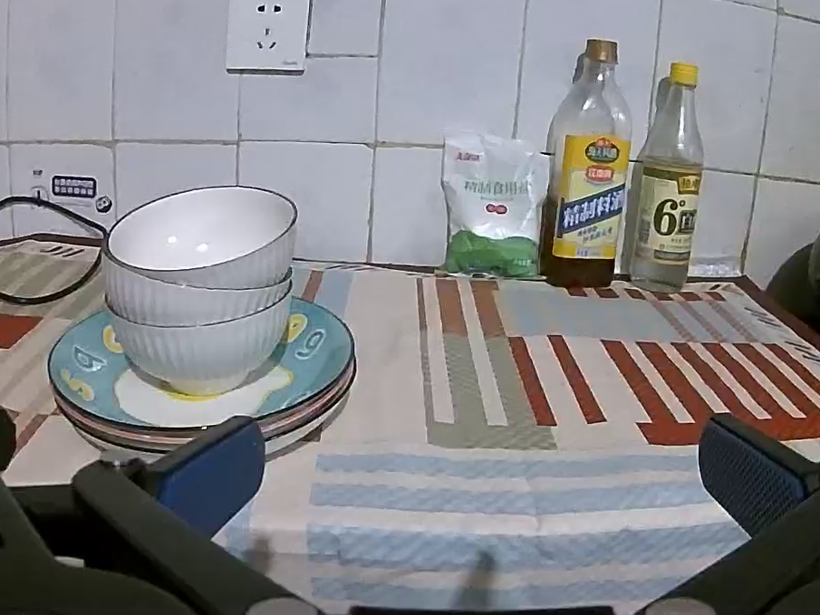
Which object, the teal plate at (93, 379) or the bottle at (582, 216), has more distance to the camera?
It would be the bottle.
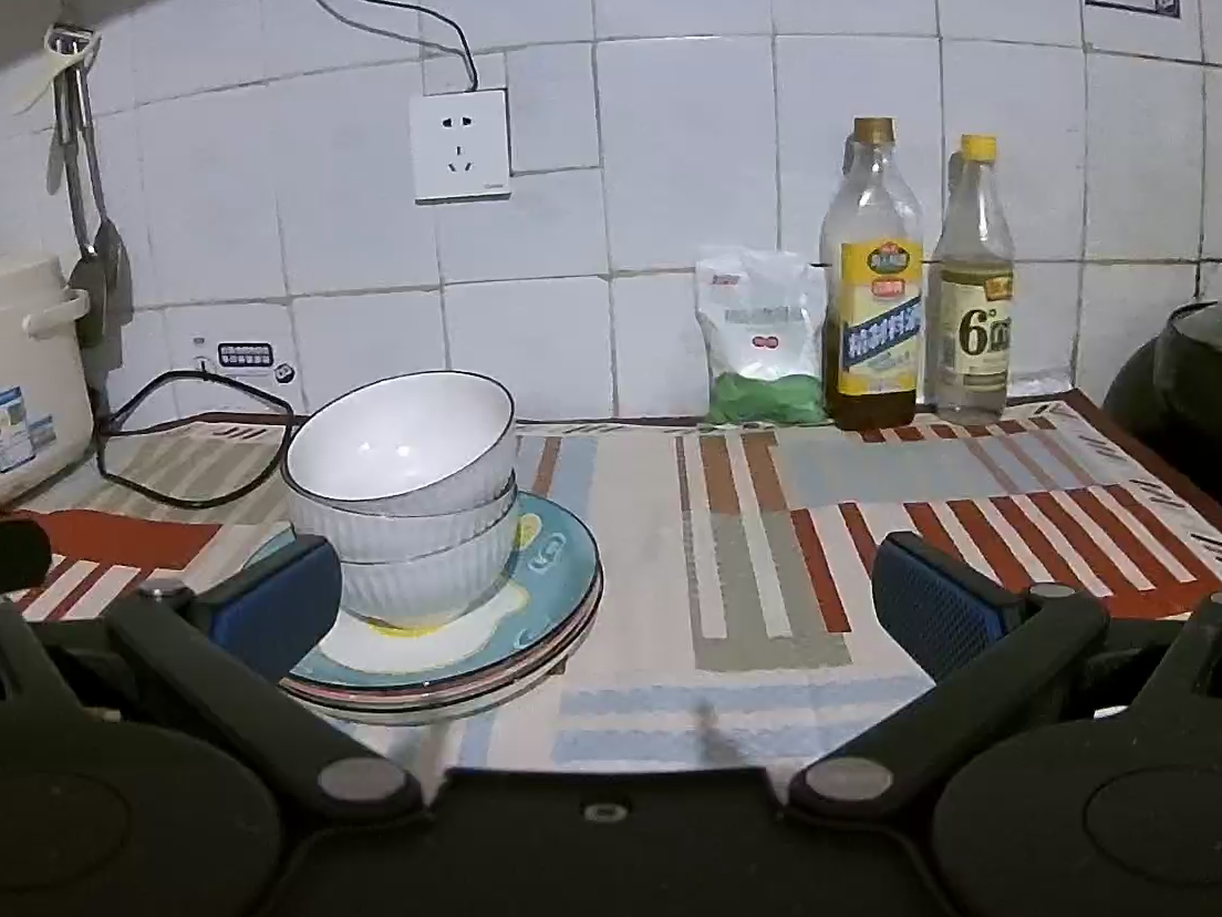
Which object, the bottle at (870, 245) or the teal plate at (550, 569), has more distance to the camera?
It would be the bottle.
